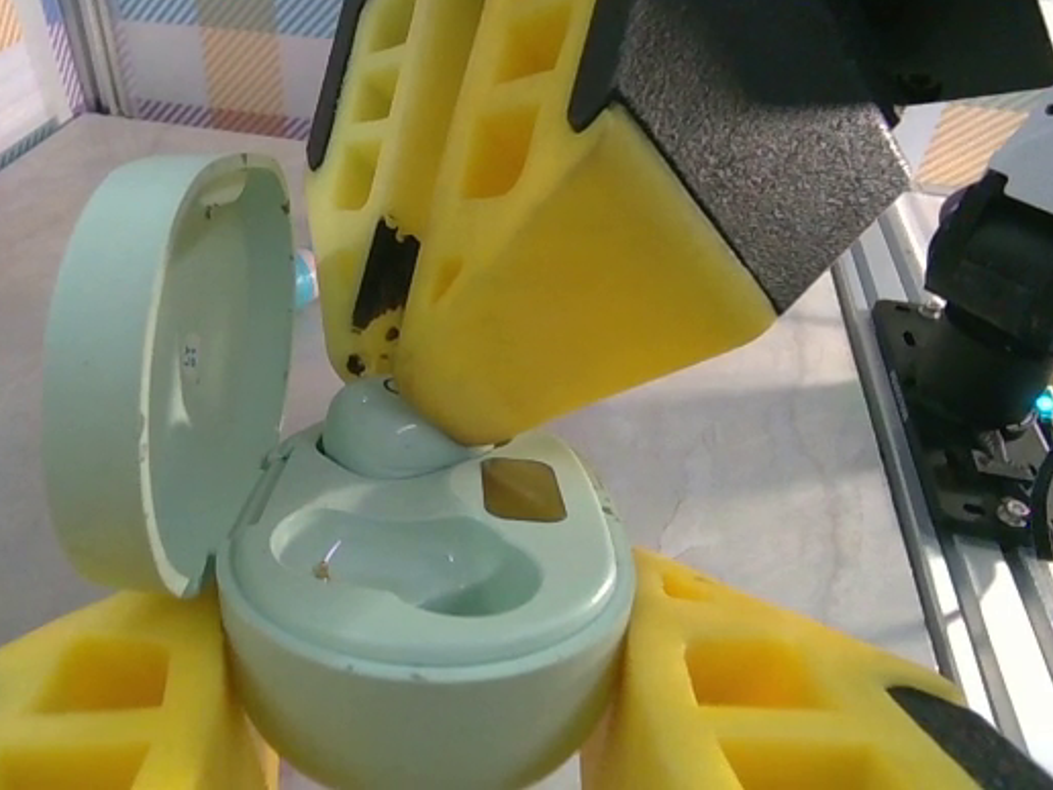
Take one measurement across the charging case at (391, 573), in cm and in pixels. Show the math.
Real span ≈ 6.6 cm
Edge pixels: (65, 258), (575, 750)
Span in pixels = √((575 − 65)² + (750 − 258)²) = 709 px
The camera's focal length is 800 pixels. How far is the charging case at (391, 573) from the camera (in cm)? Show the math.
Depth = focal length × real span ÷ span in pixels = 800 × 6.6 ÷ 709 = 7.4 cm
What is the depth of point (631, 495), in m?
0.429
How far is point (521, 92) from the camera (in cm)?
8.3
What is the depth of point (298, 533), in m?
0.083
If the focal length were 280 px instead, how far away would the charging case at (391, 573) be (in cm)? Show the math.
Depth = focal length × real span ÷ span in pixels = 280 × 6.6 ÷ 709 = 2.6 cm
